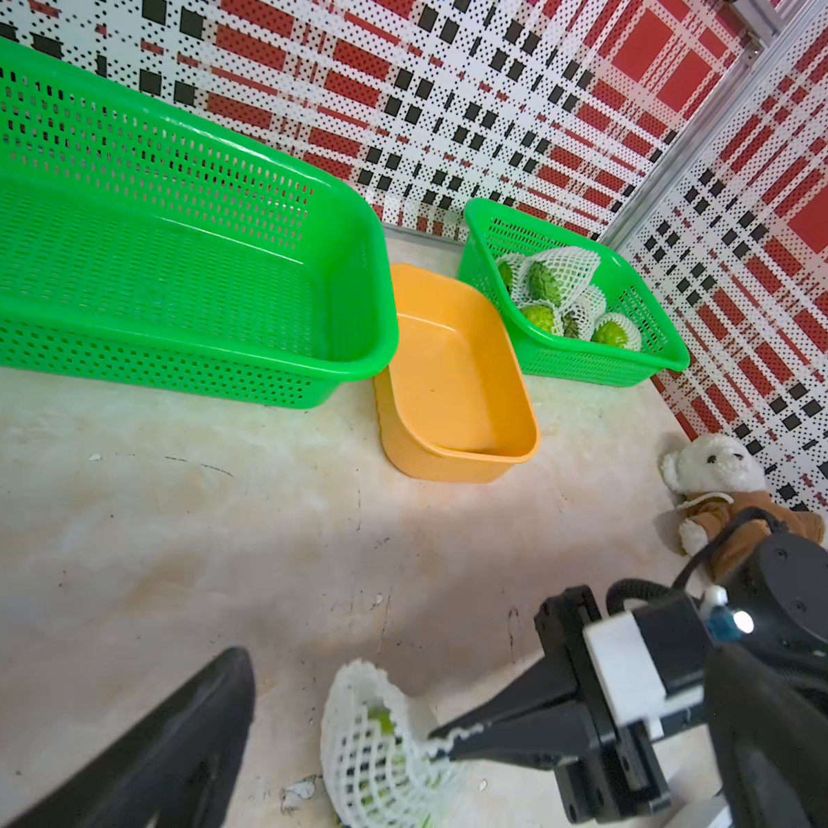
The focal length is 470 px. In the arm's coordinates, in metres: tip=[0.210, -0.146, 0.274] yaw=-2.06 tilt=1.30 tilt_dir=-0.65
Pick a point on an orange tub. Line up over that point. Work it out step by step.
Orange tub: at (459, 429)
Spot straight below the gripper: (253, 823)
Error right in the image ≈ 0.115 m
Error up in the image ≈ 0.318 m
Image right, in the arm's axes = (cos(yaw), sin(yaw)) = (cos(-2.06), sin(-2.06)) = (-0.470, -0.883)
Image up, in the arm's axes = (-sin(yaw), cos(yaw)) = (0.883, -0.470)
Move = error right × image right + error up × image up = 0.115 × (-0.470, -0.883) + 0.318 × (0.883, -0.470) = (0.227, -0.251) m
New position = tip + move = (0.210, -0.146) + (0.227, -0.251) = (0.437, -0.397) m
Length of the move = √(0.227² + (-0.251)²) = 0.338 m
Lined up before moving (within 0.02 m)? 0.338 ≥ 0.02, so no
